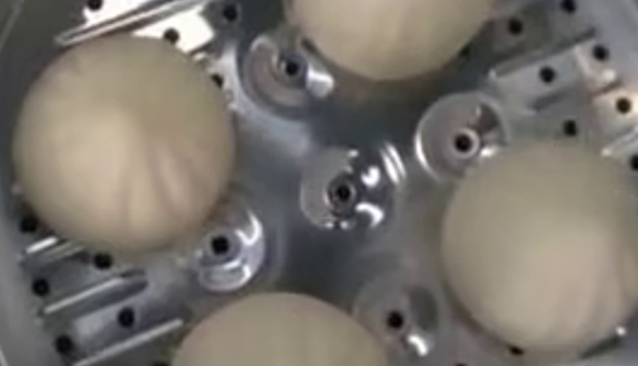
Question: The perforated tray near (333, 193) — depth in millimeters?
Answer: 301

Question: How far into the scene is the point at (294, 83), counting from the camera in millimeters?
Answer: 307

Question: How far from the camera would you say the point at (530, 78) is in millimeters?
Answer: 325

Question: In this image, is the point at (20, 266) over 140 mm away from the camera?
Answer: yes

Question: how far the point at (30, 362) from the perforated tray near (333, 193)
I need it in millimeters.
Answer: 127

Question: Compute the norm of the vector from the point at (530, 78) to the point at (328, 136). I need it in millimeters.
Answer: 86

